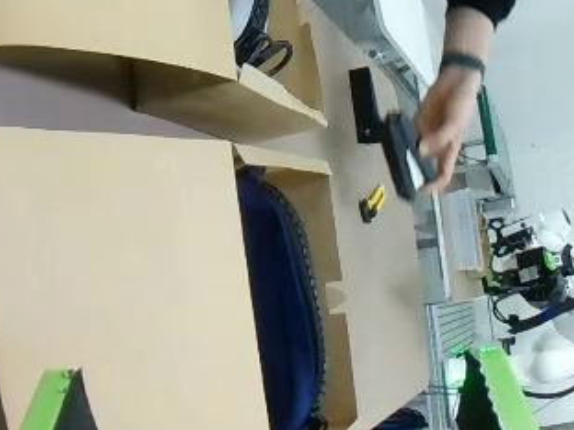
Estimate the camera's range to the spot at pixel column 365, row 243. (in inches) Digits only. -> 37.3
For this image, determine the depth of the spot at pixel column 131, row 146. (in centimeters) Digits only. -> 34.0
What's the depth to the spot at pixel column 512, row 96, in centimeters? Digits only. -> 377.7
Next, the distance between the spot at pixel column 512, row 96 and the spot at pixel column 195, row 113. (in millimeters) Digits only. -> 3602
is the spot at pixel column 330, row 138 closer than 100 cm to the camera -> Yes
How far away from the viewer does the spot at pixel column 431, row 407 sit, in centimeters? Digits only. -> 203.6
